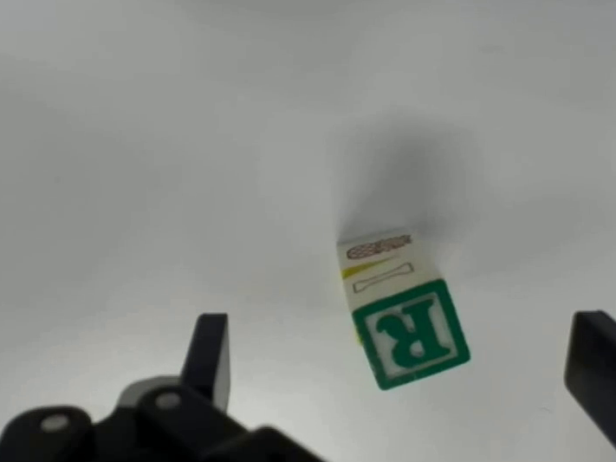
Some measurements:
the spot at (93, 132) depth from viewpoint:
237 millimeters
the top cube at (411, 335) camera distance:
189 millimeters
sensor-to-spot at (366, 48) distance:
229 millimeters
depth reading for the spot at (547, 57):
231 millimeters
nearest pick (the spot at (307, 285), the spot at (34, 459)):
The spot at (34, 459)
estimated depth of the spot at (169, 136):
237 millimeters
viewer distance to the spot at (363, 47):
229 millimeters
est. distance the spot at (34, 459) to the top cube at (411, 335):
118 millimeters
